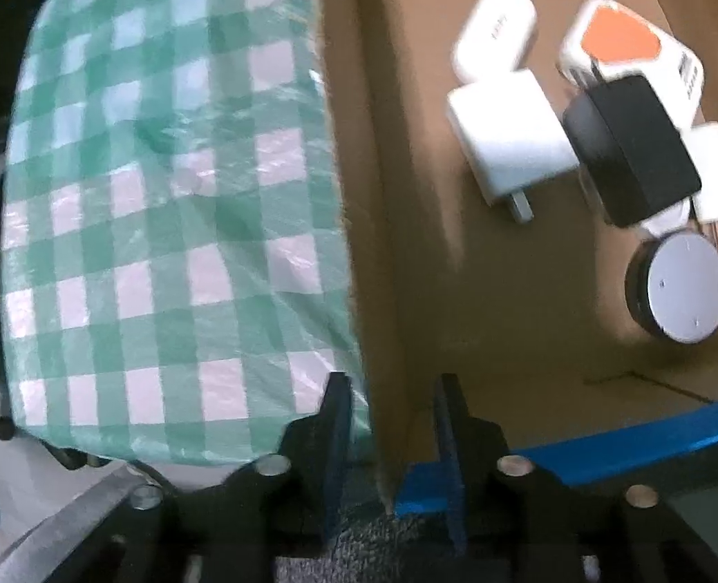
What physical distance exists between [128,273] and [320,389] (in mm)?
149

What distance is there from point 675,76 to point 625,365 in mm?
175

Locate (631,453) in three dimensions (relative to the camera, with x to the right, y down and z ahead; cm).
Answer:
(8.2, 5.1, 10.3)

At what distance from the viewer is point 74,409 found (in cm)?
25.1

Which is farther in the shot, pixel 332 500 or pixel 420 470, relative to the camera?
pixel 420 470

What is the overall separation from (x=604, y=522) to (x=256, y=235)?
22.1cm

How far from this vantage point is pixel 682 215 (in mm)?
180

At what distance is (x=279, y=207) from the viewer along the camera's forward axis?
0.786 feet

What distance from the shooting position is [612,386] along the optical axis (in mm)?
183

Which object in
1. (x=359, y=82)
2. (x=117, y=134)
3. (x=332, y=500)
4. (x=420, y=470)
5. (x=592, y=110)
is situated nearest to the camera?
(x=332, y=500)

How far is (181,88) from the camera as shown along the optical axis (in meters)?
0.248

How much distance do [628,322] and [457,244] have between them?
109 millimetres

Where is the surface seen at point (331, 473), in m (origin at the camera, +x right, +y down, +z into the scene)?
(-0.006, 0.038, 0.083)

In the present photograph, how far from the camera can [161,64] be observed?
0.820 feet

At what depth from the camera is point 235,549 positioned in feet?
0.189

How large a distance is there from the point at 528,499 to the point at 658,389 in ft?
0.457

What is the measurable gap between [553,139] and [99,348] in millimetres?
307

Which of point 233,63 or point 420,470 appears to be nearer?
point 420,470

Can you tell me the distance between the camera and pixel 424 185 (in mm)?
222

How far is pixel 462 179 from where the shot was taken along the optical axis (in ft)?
0.719

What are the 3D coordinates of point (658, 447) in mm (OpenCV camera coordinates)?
(92, 50, 101)

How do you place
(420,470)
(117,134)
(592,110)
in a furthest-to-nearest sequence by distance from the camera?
(117,134)
(592,110)
(420,470)

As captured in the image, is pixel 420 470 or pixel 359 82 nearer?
pixel 420 470
